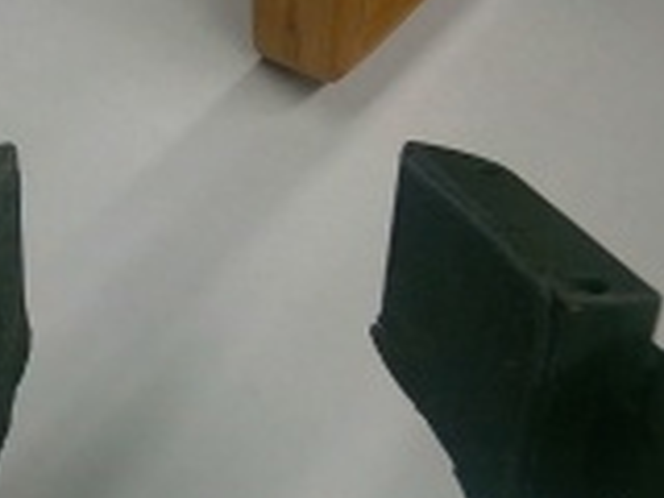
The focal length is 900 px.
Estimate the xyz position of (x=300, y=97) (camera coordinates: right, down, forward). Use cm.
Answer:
(-0.8, -3.2, 19.6)

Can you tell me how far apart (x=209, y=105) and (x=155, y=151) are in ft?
0.059

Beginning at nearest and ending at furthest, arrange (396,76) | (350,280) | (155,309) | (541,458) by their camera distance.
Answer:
(541,458), (155,309), (350,280), (396,76)

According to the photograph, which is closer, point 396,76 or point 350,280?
point 350,280

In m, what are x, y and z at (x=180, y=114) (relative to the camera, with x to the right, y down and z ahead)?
(-0.031, -0.027, 0.180)

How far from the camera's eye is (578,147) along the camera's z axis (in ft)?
0.744

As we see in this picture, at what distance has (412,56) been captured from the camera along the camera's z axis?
21.8 centimetres

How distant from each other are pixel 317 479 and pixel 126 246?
5.3 cm

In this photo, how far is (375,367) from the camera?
0.172m

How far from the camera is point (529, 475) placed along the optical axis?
87 millimetres

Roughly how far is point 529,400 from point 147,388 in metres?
0.082

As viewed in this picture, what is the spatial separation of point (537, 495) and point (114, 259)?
0.093 m

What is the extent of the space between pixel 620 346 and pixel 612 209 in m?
0.144

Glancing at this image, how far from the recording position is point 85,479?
0.137m

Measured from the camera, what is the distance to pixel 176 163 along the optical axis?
0.571 ft

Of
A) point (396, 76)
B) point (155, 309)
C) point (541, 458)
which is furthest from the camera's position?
point (396, 76)

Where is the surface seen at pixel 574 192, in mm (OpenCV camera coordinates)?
(53, -13, 218)

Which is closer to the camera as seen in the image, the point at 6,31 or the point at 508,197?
the point at 508,197

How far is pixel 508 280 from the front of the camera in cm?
8.7

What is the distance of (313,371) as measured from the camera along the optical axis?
0.166m

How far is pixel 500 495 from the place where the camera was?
0.088m

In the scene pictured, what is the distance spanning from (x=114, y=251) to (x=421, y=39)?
0.100m
